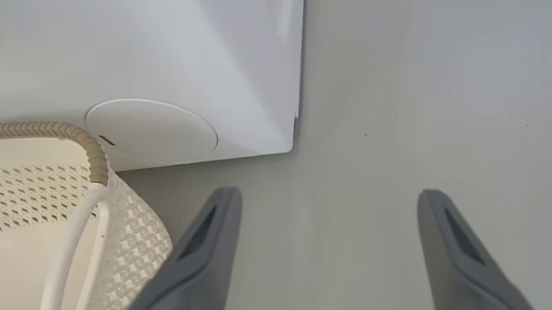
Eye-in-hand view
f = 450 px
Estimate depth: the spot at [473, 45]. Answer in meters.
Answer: That's 0.417 m.
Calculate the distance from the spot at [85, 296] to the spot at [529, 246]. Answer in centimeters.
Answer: Around 30.7 cm, point to point.
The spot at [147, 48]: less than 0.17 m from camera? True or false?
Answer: False
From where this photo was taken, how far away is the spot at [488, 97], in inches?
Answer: I'd say 15.3 in.
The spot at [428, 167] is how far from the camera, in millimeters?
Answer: The depth is 378 mm.
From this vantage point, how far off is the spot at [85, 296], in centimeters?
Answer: The spot at [85, 296] sits about 27.6 cm away.
